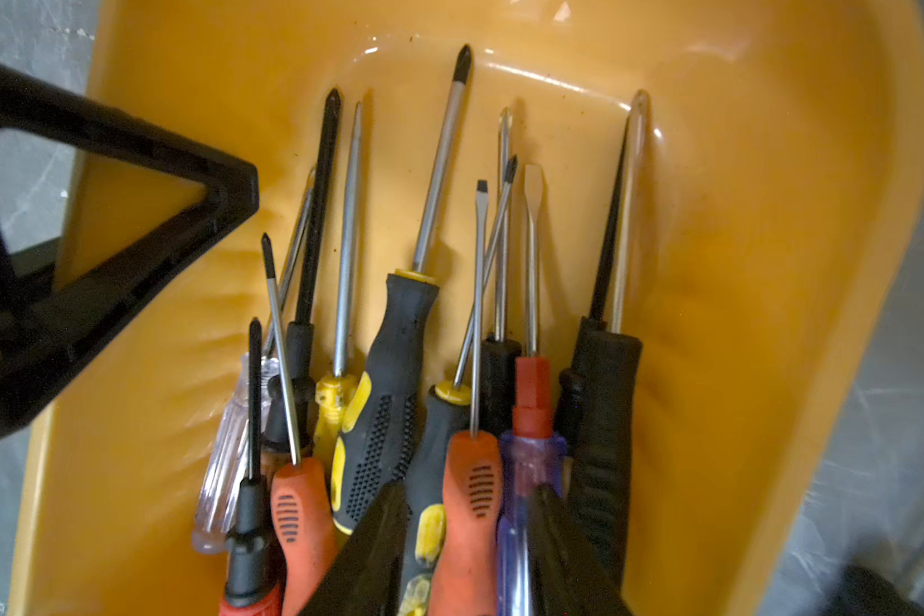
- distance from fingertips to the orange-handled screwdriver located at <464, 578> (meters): 0.031
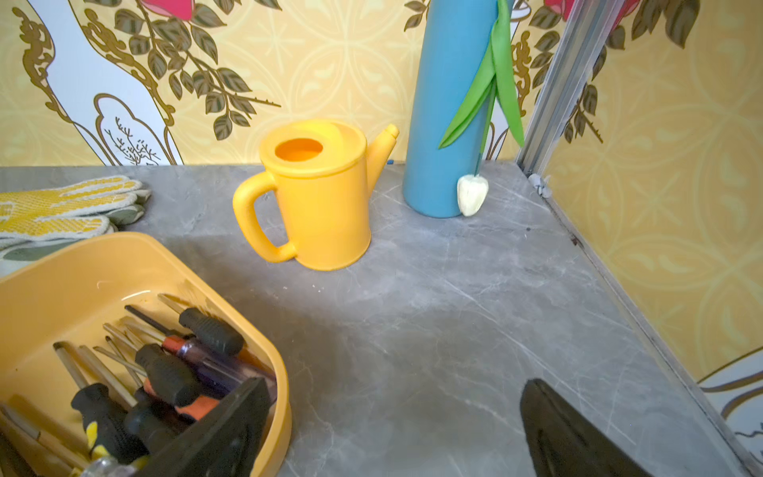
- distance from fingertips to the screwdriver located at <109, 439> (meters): 0.197
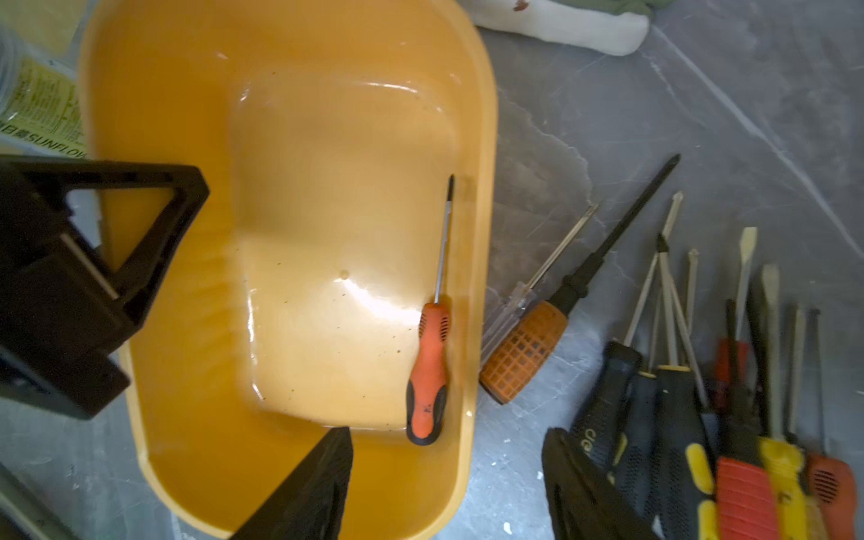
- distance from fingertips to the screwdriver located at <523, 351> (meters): 0.097
